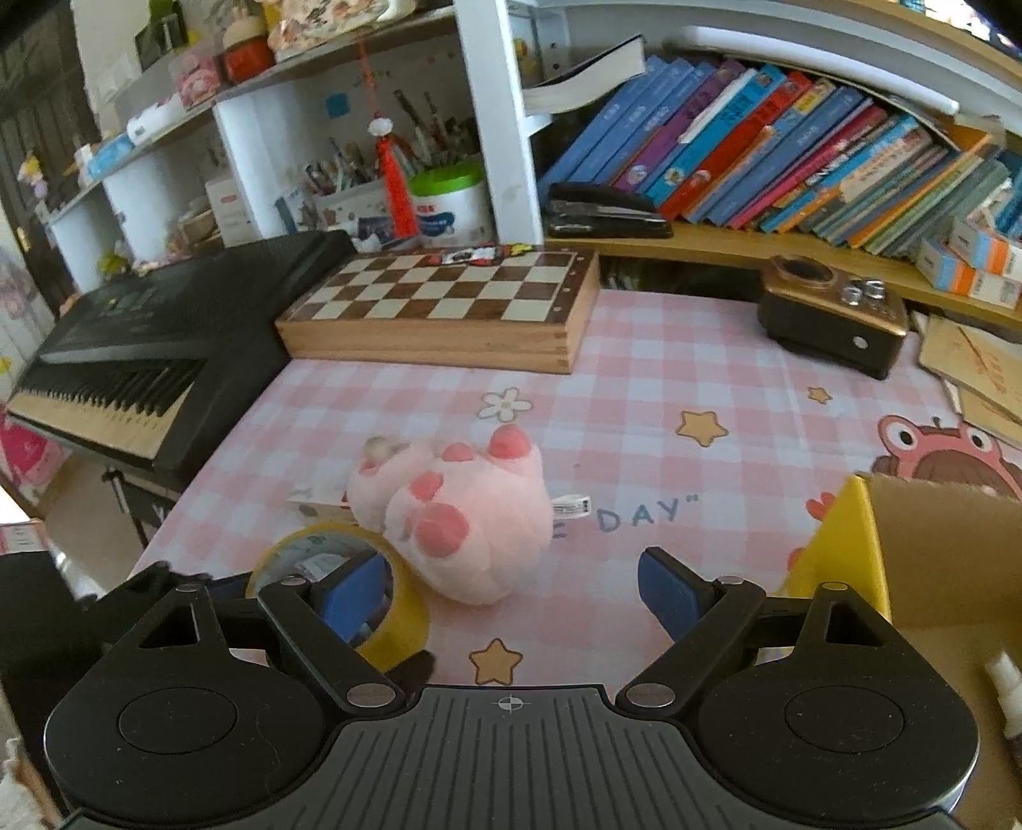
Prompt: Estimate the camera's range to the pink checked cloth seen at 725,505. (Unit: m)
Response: 0.260

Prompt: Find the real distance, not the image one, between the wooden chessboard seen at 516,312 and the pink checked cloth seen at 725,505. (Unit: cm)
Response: 20.2

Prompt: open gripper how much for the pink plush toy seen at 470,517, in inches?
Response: 3.7

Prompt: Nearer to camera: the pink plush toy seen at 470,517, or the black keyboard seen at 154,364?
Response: pink plush toy

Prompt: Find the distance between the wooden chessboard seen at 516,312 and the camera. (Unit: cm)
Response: 34.8

